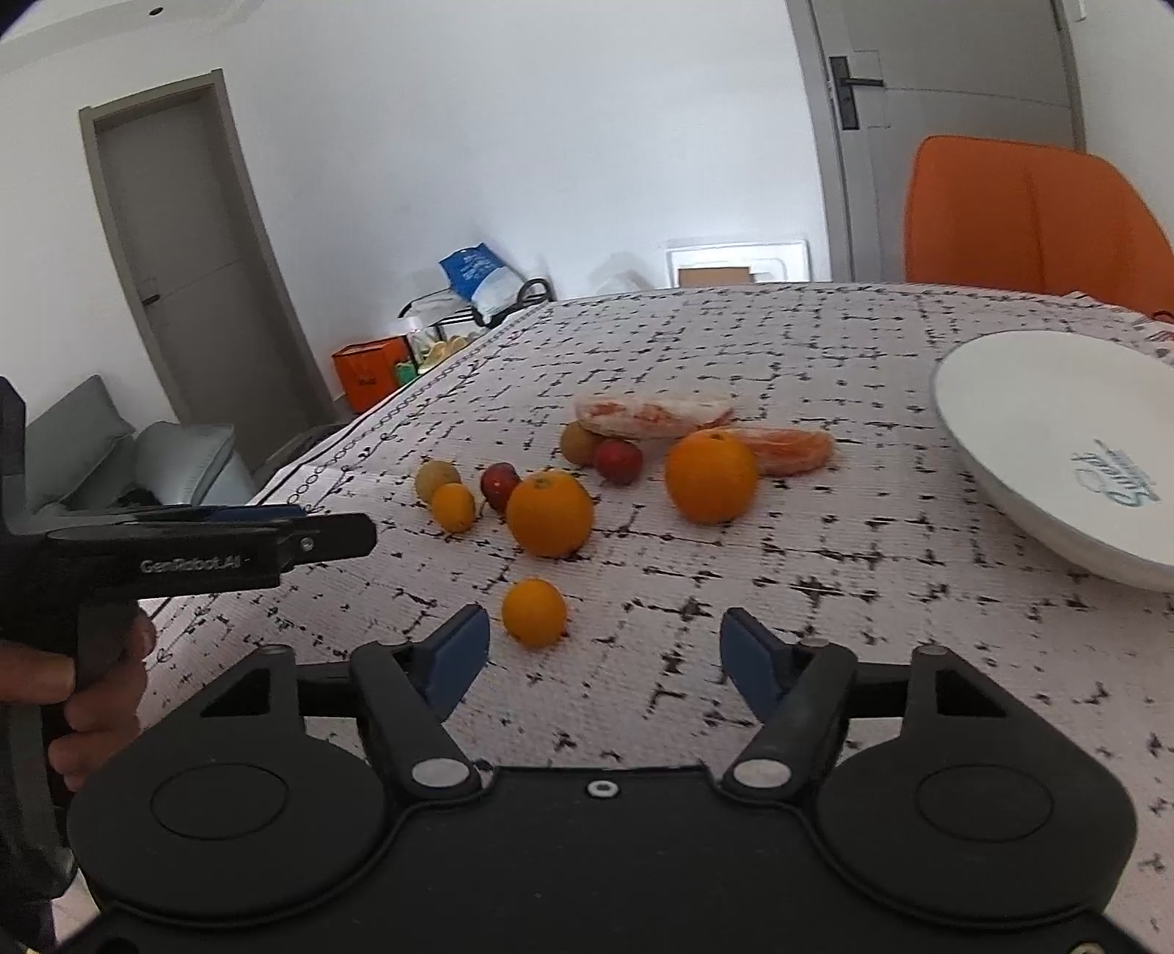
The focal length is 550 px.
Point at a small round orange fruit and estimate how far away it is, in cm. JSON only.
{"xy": [548, 511], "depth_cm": 21.1}
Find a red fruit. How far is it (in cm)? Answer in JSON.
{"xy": [617, 459], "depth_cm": 25.2}
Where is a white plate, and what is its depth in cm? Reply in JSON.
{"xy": [1057, 422], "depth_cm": 20.6}
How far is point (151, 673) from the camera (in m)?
0.203
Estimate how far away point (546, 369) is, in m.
0.400
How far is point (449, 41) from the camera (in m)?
1.406
